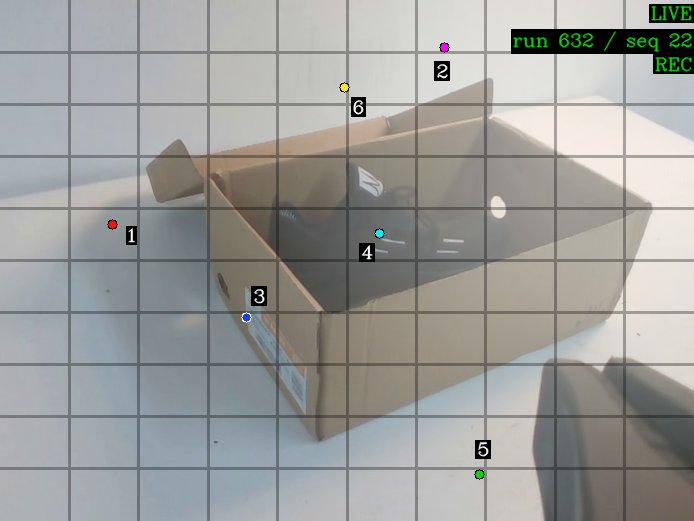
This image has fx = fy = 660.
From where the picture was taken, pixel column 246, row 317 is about 56.2 centimeters away.
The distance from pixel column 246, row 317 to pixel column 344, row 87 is 43.6 centimeters.
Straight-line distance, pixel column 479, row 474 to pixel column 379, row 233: 22.6 centimeters.
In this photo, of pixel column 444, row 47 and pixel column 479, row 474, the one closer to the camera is pixel column 479, row 474.
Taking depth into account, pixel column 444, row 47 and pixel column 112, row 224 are 50.4 centimeters apart.
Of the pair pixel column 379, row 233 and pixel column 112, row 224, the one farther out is pixel column 112, row 224.
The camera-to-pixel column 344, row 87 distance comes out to 88.0 centimeters.
